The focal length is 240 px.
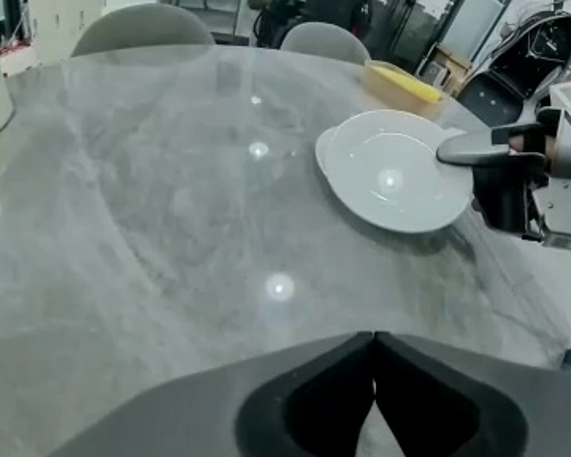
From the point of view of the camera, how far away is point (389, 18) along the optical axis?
2.513m

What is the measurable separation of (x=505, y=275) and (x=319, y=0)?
101.75 inches

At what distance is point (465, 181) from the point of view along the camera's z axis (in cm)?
18.5

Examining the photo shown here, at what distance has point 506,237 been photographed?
22.1cm

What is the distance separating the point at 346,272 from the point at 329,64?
1.620 ft

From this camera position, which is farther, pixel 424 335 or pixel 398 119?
pixel 398 119

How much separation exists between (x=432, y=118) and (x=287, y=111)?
0.323 m

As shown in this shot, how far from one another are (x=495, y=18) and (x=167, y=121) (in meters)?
5.078

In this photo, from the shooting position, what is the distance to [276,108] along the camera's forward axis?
0.301 m

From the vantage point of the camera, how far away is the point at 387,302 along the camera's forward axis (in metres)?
0.163

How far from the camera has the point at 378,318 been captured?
6.14 inches

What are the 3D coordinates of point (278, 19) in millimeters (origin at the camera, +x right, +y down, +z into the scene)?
(-254, -2315, 2262)

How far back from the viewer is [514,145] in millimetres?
140

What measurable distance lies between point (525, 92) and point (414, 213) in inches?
42.49

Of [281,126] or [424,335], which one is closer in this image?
[424,335]

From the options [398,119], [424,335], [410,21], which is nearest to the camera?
[424,335]

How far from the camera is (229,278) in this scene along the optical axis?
0.165m

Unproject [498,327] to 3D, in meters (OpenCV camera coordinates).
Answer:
(0.183, 0.096, 0.150)

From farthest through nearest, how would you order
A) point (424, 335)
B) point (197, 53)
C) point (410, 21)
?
point (410, 21), point (197, 53), point (424, 335)

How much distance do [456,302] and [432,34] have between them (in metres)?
4.348

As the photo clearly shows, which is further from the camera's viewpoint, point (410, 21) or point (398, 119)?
point (410, 21)

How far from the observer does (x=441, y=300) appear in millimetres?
165

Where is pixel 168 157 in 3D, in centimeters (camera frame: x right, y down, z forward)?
(-10.9, -6.2, 22.2)
